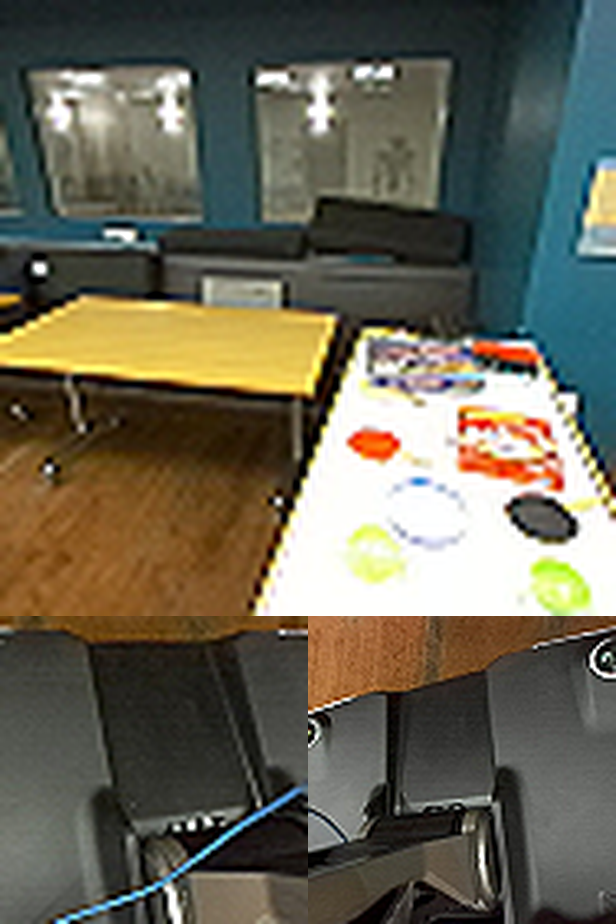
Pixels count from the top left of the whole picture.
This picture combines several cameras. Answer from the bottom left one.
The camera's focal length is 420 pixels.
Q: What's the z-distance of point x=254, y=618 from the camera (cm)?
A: 92.0 centimeters
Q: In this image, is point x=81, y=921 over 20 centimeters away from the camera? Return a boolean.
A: true
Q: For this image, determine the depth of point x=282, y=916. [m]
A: 0.257 meters
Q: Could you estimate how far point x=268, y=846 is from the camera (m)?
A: 0.374 meters
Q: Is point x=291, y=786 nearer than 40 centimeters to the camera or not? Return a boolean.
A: false
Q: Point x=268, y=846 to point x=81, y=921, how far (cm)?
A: 18.8 centimeters
